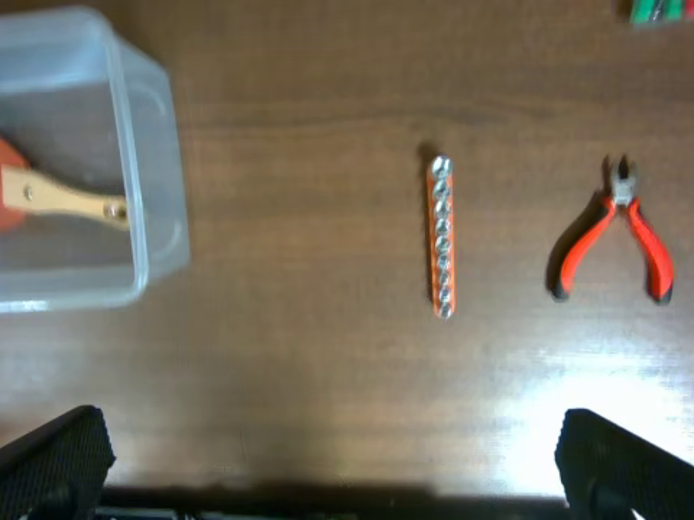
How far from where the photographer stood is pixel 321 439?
0.412 metres

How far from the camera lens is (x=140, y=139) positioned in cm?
30.2

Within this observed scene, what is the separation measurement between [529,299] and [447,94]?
17.1cm

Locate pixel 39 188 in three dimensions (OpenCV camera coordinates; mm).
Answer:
(-259, -60, 383)

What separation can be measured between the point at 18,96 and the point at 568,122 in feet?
1.499

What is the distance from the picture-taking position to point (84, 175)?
0.401 meters

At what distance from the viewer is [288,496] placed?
424 mm

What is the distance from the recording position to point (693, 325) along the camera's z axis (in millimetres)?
362

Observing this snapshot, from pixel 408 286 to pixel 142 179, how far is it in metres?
0.214

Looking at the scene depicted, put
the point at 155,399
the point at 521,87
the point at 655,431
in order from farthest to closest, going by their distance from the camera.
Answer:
the point at 155,399, the point at 655,431, the point at 521,87

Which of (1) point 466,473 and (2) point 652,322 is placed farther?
(1) point 466,473

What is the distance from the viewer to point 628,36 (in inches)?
13.32

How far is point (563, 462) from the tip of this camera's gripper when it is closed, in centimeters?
4.7

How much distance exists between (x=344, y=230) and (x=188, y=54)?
192mm

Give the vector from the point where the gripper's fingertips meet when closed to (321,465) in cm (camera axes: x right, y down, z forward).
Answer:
(-1.9, 14.9, 32.1)

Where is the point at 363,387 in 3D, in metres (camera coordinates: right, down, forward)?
(0.014, 0.109, 0.400)

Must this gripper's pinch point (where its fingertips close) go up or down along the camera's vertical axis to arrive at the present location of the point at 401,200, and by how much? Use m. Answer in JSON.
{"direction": "up", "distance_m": 0.082}

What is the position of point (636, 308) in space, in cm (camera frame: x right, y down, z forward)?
(22.1, 3.7, 36.5)

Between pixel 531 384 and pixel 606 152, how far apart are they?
188 mm

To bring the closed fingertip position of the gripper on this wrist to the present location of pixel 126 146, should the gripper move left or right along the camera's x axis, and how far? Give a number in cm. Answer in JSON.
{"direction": "left", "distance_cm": 13.4}

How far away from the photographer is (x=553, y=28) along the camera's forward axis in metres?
0.343

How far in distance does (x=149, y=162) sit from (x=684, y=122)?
0.380 m

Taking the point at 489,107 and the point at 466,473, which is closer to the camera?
the point at 489,107

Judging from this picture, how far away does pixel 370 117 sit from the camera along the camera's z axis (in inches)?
14.40

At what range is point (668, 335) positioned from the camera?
0.365 m

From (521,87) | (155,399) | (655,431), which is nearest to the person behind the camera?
(521,87)
